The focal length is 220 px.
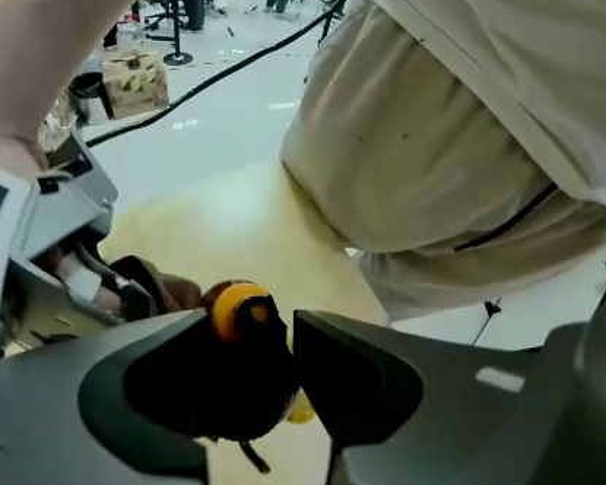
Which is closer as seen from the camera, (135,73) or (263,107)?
(135,73)

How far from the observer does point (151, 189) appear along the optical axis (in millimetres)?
942

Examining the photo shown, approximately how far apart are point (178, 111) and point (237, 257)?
1.49m

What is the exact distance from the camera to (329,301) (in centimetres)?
28.0

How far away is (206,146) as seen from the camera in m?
1.16

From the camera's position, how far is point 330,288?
287 mm

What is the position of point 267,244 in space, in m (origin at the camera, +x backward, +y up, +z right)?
(-0.278, -0.003, -0.044)

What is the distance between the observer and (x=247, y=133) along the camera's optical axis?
1314mm

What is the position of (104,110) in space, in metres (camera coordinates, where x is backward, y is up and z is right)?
(-0.850, 0.808, -1.210)

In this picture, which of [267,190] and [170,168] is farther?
[170,168]

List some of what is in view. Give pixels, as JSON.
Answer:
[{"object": "bottle", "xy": [238, 316]}]

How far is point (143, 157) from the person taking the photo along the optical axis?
0.97 metres

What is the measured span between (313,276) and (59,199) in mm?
262

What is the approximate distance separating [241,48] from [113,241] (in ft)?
8.42

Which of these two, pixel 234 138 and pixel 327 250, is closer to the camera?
pixel 327 250

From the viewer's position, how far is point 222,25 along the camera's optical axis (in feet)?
6.06

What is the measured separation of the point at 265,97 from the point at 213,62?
0.69 m

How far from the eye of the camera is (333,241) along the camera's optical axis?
0.31 metres
